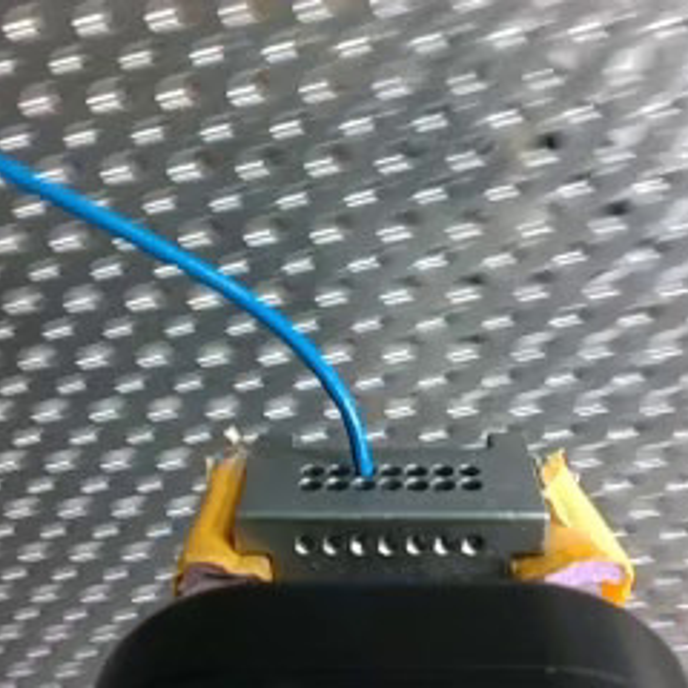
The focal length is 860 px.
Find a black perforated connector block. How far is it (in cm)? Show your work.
Position in the image: (428, 523)
Edge pixels: (239, 507), (543, 507)
Span in pixels = 543 - 239 = 304 px
Real span ≈ 4.0 cm
Depth = focal length * real span / span in pixels = 860 * 4.0 / 304 = 11.3 cm
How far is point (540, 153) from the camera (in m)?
0.239
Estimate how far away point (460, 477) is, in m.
0.121
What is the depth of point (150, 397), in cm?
28.9
